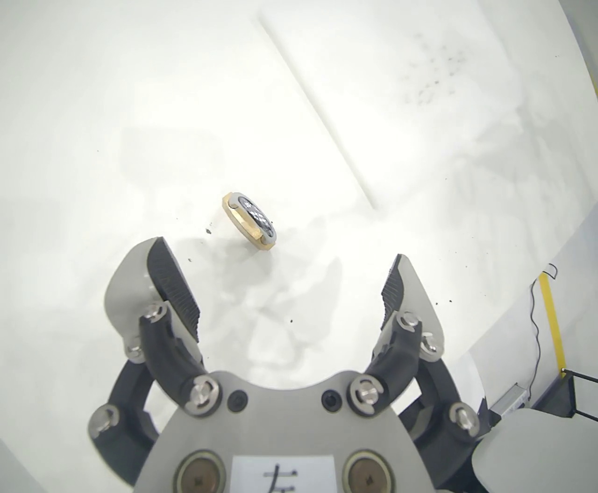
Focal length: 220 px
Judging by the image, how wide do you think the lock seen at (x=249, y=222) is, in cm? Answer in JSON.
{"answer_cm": 2.1}
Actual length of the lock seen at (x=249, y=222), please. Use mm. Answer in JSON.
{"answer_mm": 46}
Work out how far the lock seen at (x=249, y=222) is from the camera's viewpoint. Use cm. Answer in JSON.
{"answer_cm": 14.9}
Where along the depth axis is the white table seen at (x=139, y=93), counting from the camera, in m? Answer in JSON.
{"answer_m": 0.154}
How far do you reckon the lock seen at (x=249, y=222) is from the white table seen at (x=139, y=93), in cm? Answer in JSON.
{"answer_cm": 12.6}
